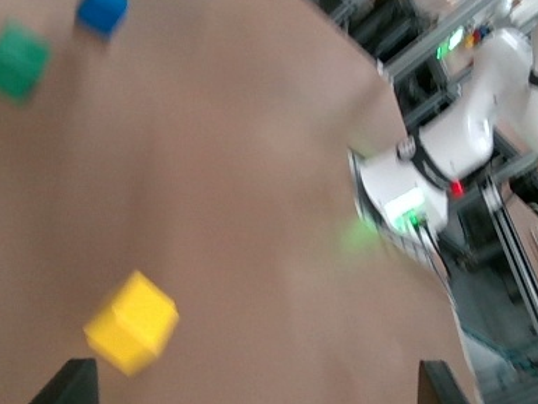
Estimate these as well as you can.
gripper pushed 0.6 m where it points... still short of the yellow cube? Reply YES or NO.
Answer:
NO.
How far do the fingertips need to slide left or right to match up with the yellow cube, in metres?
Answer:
left: 0.131
